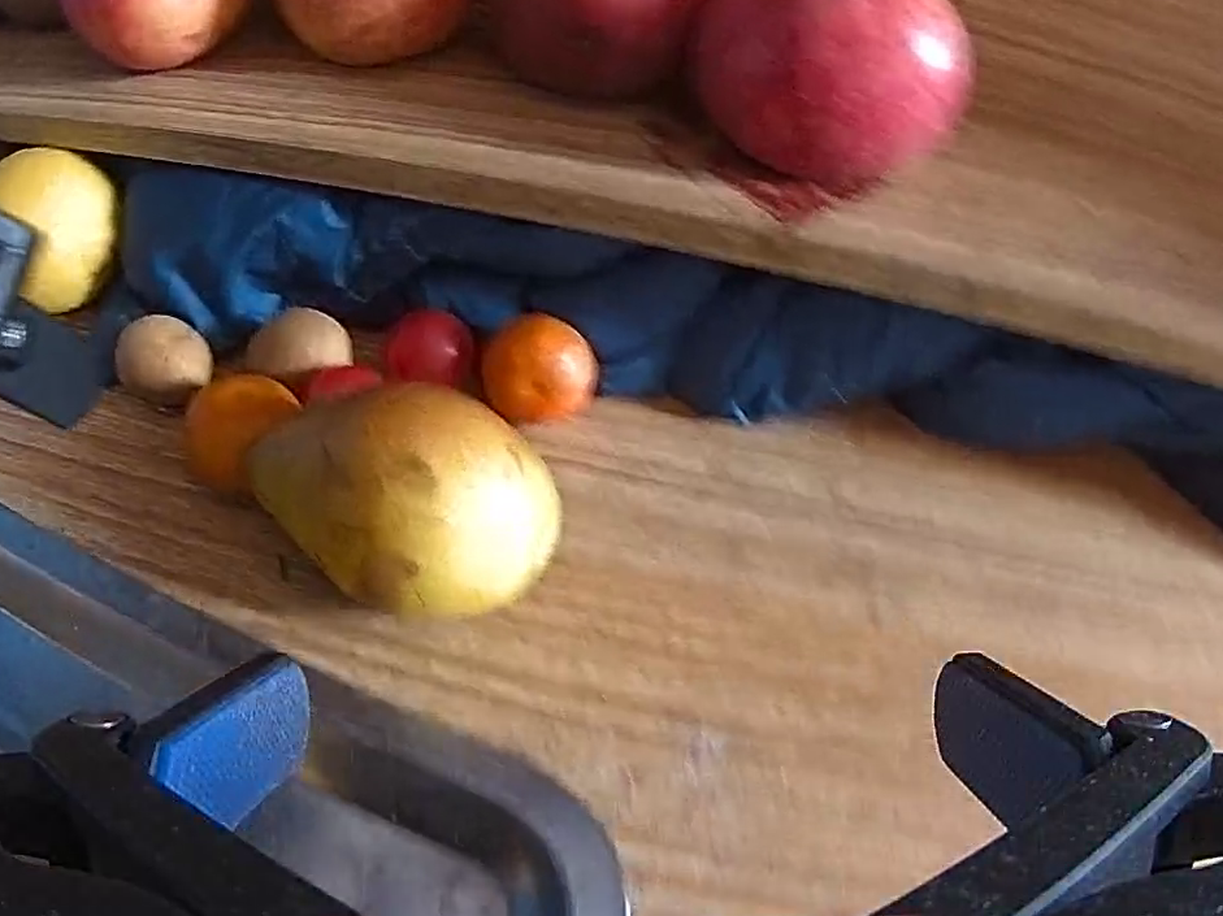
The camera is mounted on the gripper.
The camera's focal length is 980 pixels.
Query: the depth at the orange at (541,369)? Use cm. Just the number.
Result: 26.0
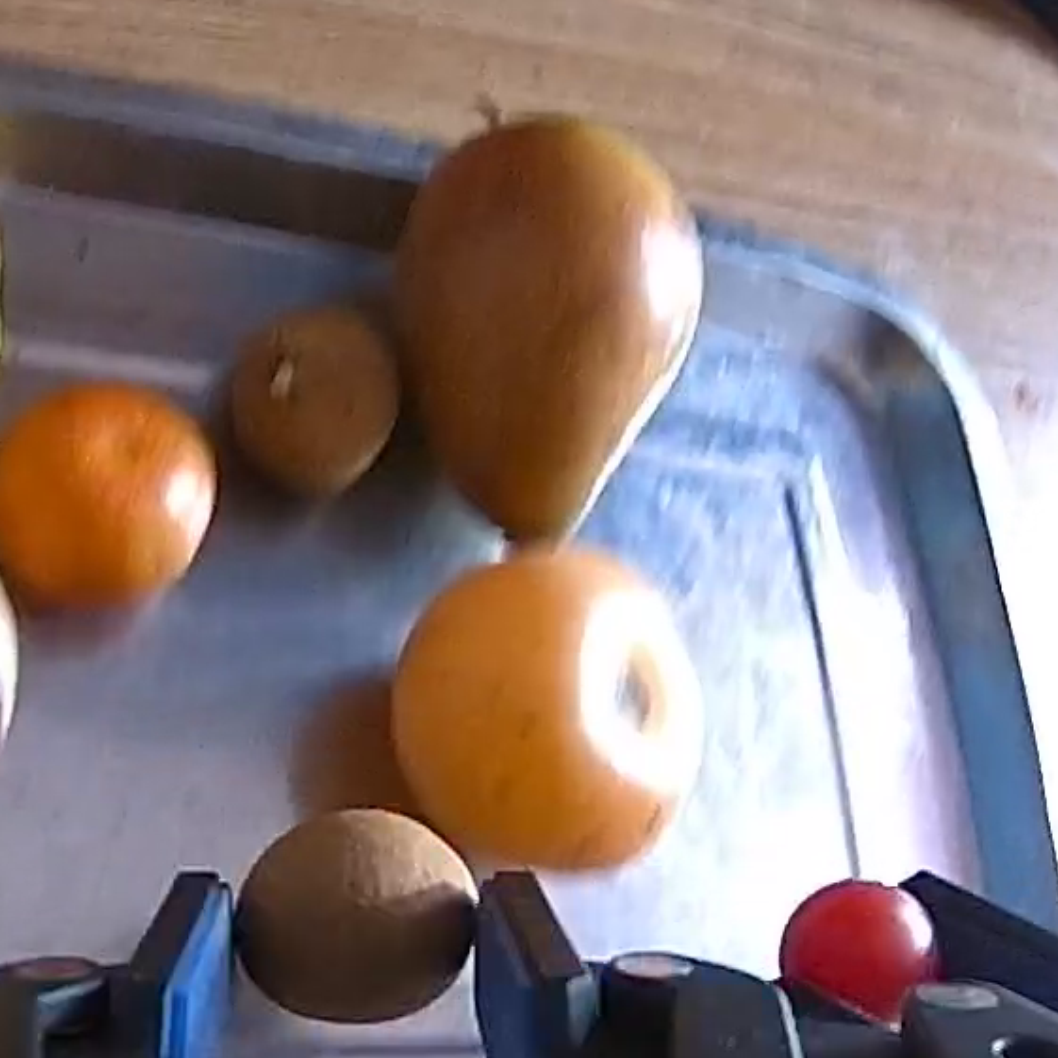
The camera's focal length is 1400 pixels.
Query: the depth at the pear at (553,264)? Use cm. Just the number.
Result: 21.4
